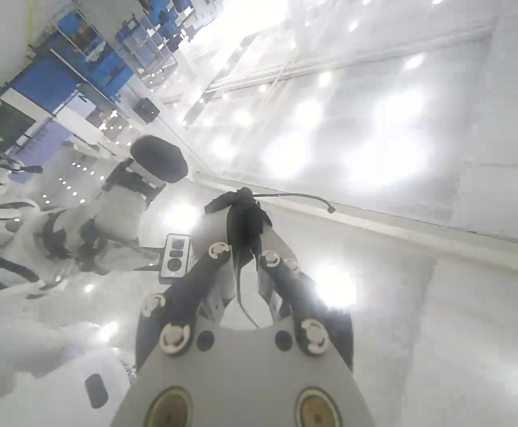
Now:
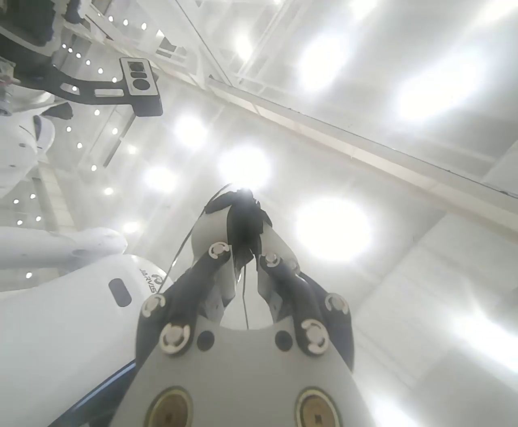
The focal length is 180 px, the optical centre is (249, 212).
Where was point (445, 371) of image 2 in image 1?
out of view
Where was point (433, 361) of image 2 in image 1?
out of view
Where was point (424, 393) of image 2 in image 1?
out of view
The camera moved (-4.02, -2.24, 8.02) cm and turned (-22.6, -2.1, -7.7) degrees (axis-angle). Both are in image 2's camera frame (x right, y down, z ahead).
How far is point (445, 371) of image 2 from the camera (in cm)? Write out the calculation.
In image 1: out of view, so can't triangulate
Estimated depth ≈ 157.1 cm
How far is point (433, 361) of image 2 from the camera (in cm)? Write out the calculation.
In image 1: out of view, so can't triangulate
Estimated depth ≈ 160.9 cm
